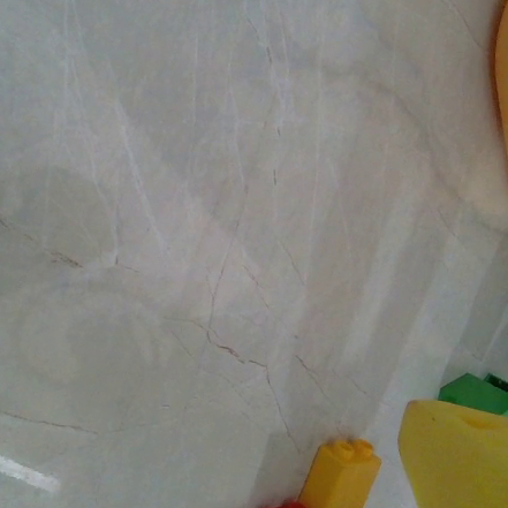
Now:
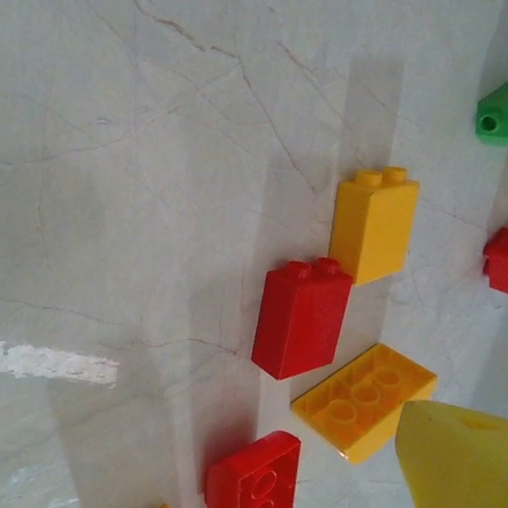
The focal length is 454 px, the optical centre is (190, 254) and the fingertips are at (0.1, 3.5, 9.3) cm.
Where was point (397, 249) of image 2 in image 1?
[356, 507]
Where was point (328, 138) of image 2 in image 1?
[318, 415]
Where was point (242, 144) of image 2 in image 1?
[254, 421]
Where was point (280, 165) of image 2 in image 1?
[278, 434]
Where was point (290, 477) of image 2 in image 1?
out of view
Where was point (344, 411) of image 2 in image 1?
out of view
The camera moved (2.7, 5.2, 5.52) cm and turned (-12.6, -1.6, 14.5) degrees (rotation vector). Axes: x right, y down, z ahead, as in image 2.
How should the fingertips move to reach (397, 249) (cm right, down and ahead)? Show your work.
Same point in image 1: (356, 507)
Lens distortion: small
With the camera's turn undone = (356, 507) rotated by (12.6, 1.6, -14.5) degrees = (399, 346)
Parallax in y = 346 − 249 = 97 px
Pixels from centre = 346 − 254 = 92 px
Depth = (focal length × move down − pixels from centre × move ahead) / parallax = (454 × 5.2 − 92 × 5.52) / 97 = (2360.8 − 507.84) / 97 = 1852.96 / 97 = 19.1 cm
Right of the camera = (x − centre x) × depth / focal length = (397 − 190) × 19.1 / 454 = 8.7 cm
Down from the camera = (y − centre y) × depth / focal length = (249 − 254) × 19.1 / 454 = -0.2 cm
Offset = (right, down, depth) − fingertips = (8.7, -0.2, 19.1) − (0.1, 3.5, 9.3) = (8.6, -3.7, 9.8) cm
Would the fingertips close on that exact spot? no
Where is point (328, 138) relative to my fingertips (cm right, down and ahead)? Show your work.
Same point in image 1: (318, 415)
Lens distortion: small
With the camera's turn undone = (318, 415) rotated by (12.6, 1.6, -14.5) degrees = (349, 274)
Parallax in y = 274 − 138 = 136 px
Pixels from centre = 274 − 254 = 20 px
Depth = (focal length × move down − pixels from centre × move ahead) / parallax = (454 × 5.2 − 20 × 5.52) / 136 = (2360.8 − 110.4) / 136 = 2250.4 / 136 = 16.5 cm
Right of the camera = (x − centre x) × depth / focal length = (328 − 190) × 16.5 / 454 = 5.0 cm
Down from the camera = (y − centre y) × depth / focal length = (138 − 254) × 16.5 / 454 = -4.2 cm
Offset = (right, down, depth) − fingertips = (5.0, -4.2, 16.5) − (0.1, 3.5, 9.3) = (4.9, -7.7, 7.2) cm
Would the fingertips close on that exact spot? no
